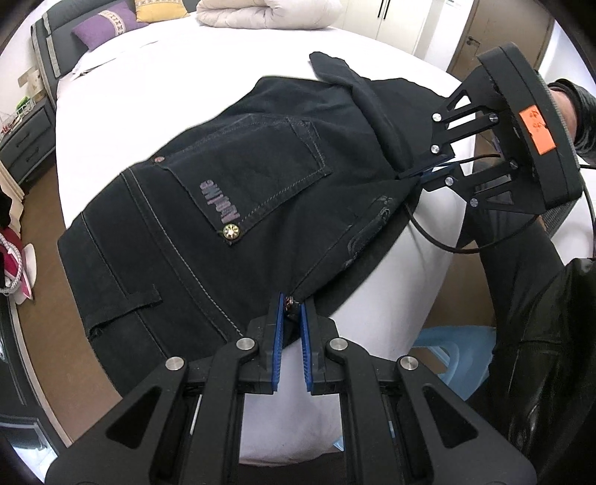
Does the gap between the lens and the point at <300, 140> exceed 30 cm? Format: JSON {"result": false}
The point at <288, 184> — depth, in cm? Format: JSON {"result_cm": 17.8}
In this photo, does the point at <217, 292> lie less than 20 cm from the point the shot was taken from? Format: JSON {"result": true}
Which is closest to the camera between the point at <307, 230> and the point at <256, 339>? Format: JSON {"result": "point at <256, 339>"}
